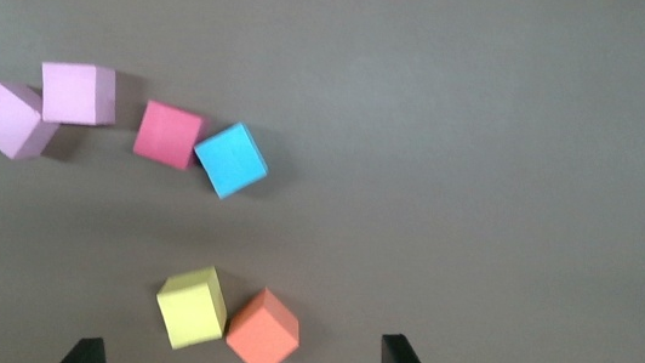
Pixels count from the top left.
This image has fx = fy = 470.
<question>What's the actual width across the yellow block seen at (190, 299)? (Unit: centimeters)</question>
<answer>around 7.2 centimeters</answer>
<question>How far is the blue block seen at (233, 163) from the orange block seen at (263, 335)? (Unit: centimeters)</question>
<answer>around 19.5 centimeters</answer>
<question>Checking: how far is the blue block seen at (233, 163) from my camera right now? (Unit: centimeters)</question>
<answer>around 50.7 centimeters</answer>
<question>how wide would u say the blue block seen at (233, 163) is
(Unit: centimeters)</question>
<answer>around 6.1 centimeters</answer>
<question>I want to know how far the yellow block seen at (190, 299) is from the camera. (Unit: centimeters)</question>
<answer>around 52.0 centimeters</answer>
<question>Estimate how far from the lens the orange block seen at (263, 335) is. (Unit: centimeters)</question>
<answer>around 52.3 centimeters</answer>
